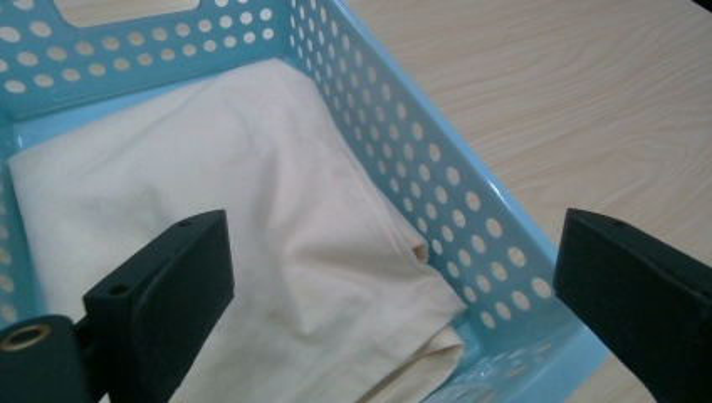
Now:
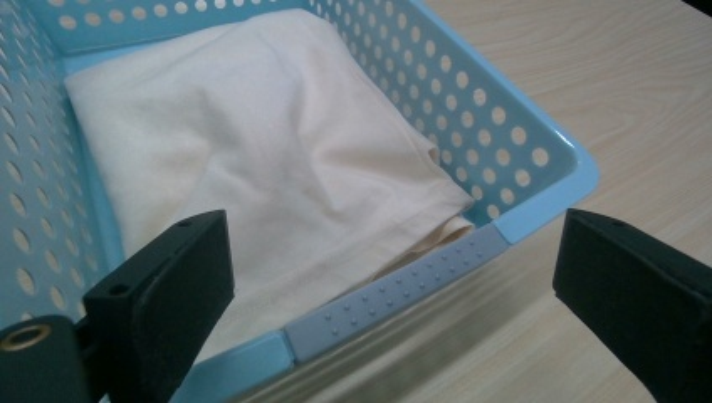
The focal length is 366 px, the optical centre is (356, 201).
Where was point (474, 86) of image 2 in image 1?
[466, 187]
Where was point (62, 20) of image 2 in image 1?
[9, 85]
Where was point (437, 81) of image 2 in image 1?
[425, 167]
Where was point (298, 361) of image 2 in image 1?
out of view
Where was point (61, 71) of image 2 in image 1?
[8, 140]
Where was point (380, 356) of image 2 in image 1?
out of view
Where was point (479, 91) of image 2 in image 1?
[472, 195]
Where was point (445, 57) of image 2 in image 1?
[434, 146]
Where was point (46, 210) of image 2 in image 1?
out of view
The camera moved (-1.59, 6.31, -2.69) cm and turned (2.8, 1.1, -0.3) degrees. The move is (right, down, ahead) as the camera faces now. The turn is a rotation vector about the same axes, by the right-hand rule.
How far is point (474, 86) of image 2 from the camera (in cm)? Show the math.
Match in image 1: (466, 187)
Lens distortion: small
Corrected for the turn = (466, 187) rotated by (-2.8, -1.1, 0.3) degrees = (458, 205)
Shift in y = 205 - 86 = 119 px
Pixels from centre = 205 - 201 = 4 px
Depth = (focal length * move down - pixels from centre * move ahead) / shift = (366 * 6.31 - 4 * (-2.69)) / 119 = (2309.46 - (-10.76)) / 119 = 2320.22 / 119 = 19.5 cm
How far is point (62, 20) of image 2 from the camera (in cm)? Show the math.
Match in image 1: (9, 85)
Lens distortion: small
Corrected for the turn = (9, 85) rotated by (-2.8, -1.1, 0.3) degrees = (1, 101)
Shift in y = 101 - 20 = 81 px
Pixels from centre = 101 - 201 = -100 px
Depth = (focal length * move down - pixels from centre * move ahead) / shift = (366 * 6.31 - (-100) * (-2.69)) / 81 = (2309.46 - 269) / 81 = 2040.46 / 81 = 25.2 cm
